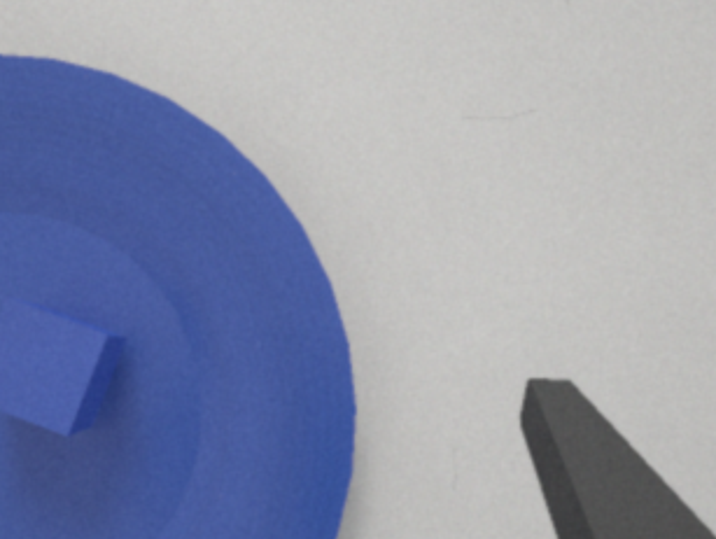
* **direct distance pixel x=453, y=523–the plate located at x=10, y=528:** 13.8 cm
* **direct distance pixel x=584, y=232–pixel x=670, y=220:** 2.9 cm
* **direct distance pixel x=129, y=229–pixel x=348, y=164:** 7.4 cm
* **direct distance pixel x=553, y=316–pixel x=383, y=311:** 5.5 cm
* **camera depth of the plate located at x=10, y=528:** 22.9 cm
